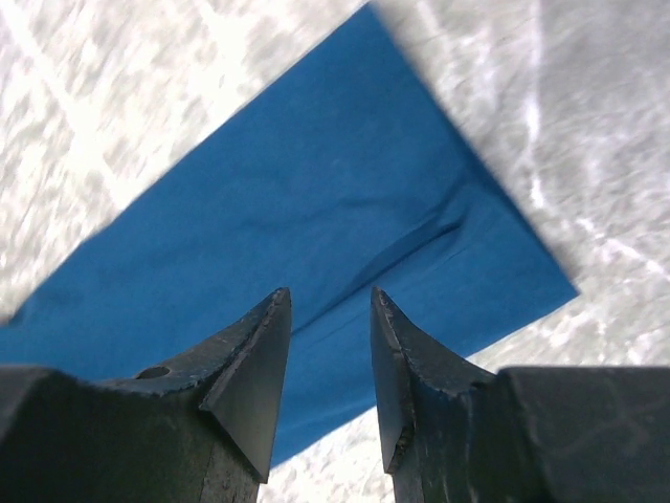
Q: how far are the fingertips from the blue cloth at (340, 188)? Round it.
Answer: 11 cm.
